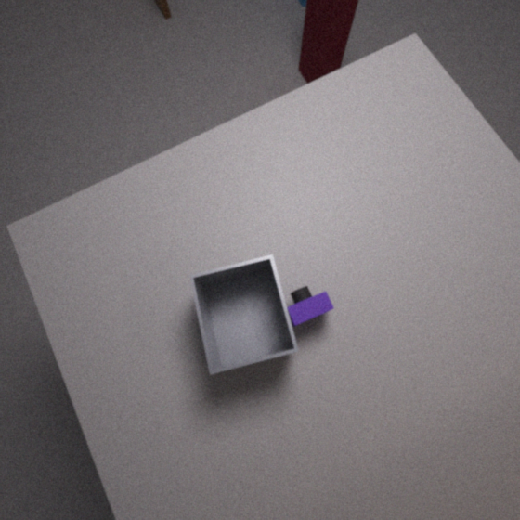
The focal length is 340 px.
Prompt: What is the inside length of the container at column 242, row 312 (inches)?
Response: 6.6

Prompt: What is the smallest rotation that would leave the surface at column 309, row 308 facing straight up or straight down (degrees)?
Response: 0

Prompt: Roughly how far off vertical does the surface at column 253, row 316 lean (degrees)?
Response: 90

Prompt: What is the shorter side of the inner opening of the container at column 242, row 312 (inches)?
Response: 5.8

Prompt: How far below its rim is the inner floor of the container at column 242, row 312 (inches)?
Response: 5.0

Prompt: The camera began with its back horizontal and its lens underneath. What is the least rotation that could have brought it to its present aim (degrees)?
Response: 14

